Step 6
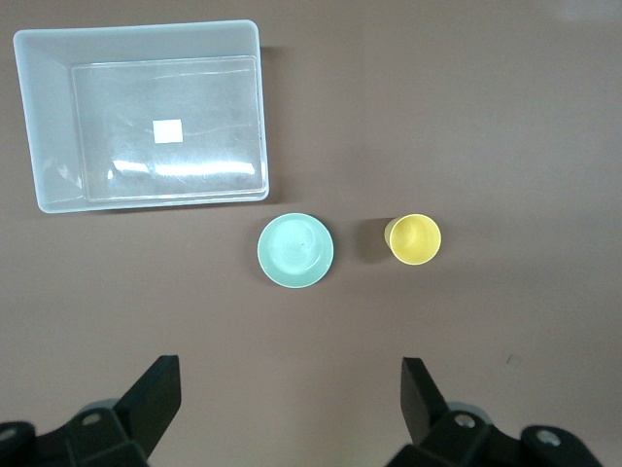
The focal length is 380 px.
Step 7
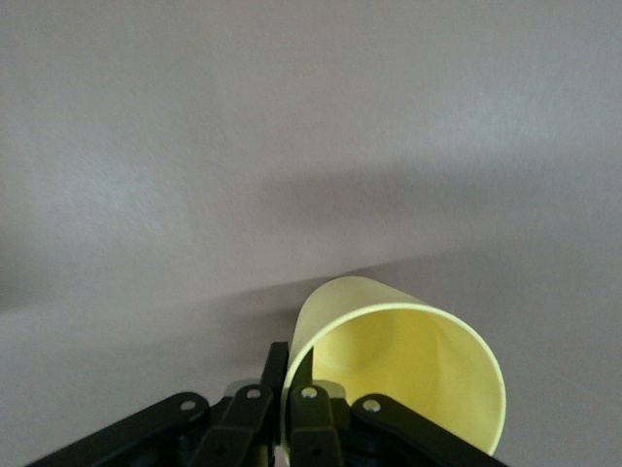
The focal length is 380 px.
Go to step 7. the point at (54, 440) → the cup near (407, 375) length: 19.5 centimeters
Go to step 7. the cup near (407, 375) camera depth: 18.6 centimeters
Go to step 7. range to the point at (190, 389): 21.0 centimeters
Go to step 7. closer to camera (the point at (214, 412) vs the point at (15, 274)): The point at (214, 412)
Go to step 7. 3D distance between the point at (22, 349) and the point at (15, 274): 4.1 centimeters
